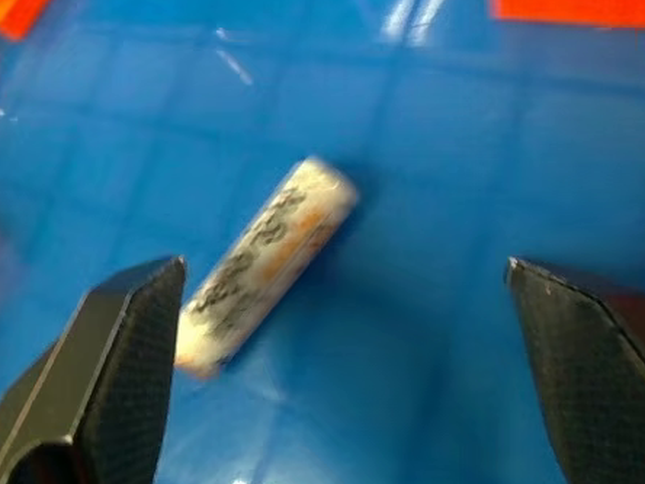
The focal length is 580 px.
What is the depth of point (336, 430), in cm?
11.0
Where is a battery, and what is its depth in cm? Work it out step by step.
Location: (266, 262)
Edge pixels: (231, 247), (287, 291)
Span in pixels = √((287 - 231)² + (291 - 247)²) = 71 px
True span ≈ 1.4 cm
Depth = focal length · true span / span in pixels = 580 · 1.4 / 71 = 11.4 cm
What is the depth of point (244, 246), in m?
0.115
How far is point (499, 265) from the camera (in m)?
0.107
